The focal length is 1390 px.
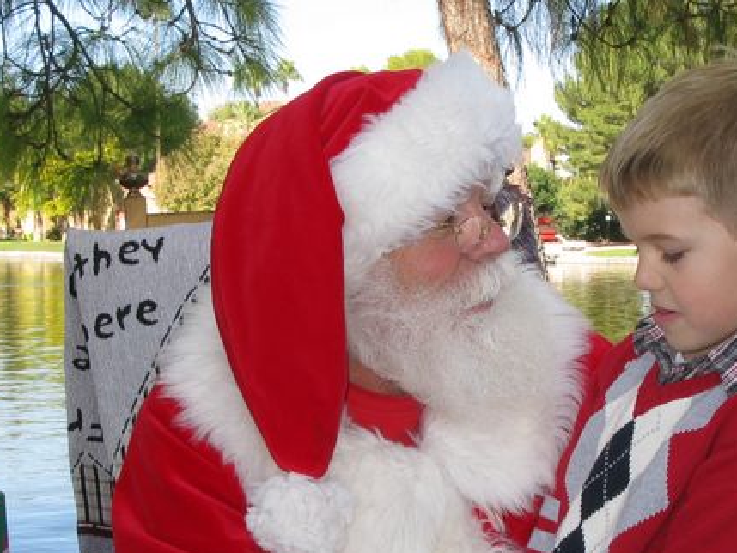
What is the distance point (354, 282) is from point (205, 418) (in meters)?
0.28

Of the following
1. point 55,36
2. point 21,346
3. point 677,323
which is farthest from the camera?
point 21,346

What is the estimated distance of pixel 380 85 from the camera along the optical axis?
2027mm

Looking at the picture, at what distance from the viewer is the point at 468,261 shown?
1977 mm

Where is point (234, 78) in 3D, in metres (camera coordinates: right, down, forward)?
(-0.47, -0.69, 5.01)

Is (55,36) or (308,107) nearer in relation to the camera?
(308,107)

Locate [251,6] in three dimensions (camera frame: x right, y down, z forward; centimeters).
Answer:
(-40, -93, 495)

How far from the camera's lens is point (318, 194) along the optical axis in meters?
1.83

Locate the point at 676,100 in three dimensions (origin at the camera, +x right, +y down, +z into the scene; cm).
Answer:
(40, -23, 178)

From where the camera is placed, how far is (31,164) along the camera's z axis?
4849 mm

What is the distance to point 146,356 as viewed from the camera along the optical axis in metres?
3.20

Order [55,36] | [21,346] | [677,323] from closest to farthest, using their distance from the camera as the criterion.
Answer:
[677,323]
[55,36]
[21,346]

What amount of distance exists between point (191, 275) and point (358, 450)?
1291mm

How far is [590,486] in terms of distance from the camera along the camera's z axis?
1810mm

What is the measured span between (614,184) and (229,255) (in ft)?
1.69

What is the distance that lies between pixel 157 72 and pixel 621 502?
3551 mm

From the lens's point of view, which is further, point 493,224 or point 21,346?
point 21,346

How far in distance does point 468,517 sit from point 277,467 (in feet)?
0.90

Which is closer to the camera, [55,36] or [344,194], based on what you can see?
[344,194]

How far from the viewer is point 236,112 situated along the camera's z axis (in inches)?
216

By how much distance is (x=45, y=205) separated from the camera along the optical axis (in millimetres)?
5280

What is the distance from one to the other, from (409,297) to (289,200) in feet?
0.78

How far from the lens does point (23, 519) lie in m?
7.80
